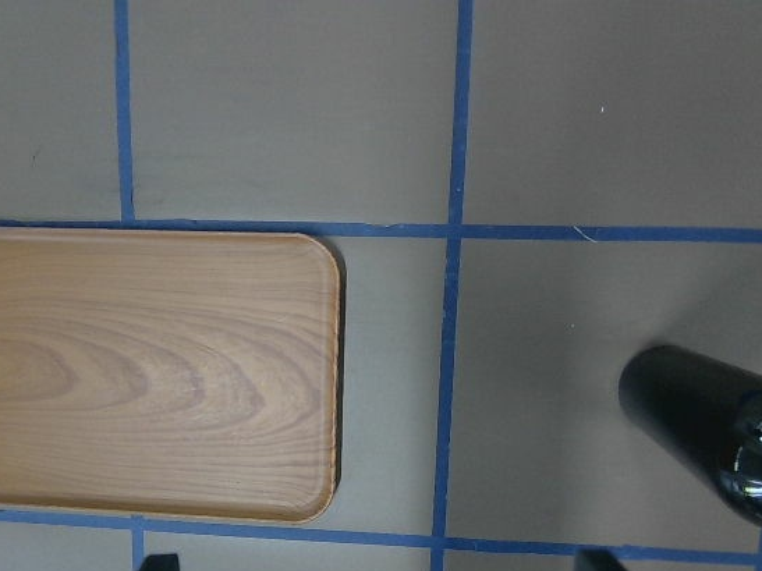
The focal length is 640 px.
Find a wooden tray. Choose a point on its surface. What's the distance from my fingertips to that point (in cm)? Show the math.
Where the fingertips would meet: pixel (372, 567), depth ≈ 16.0 cm
Wooden tray: pixel (146, 372), depth ≈ 50.0 cm
Ahead = object depth − fingertip depth = 50.0 − 16.0 = 34.0 cm
Right of the fingertips ≈ -15.0 cm
Down from the fingertips ≈ -2.8 cm
Distance = √(ahead² + right² + down²) = √(34.0² + (-15.0)² + (-2.8)²) = 37.3 cm
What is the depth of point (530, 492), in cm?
48.9
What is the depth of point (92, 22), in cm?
46.1
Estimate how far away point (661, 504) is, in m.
0.48
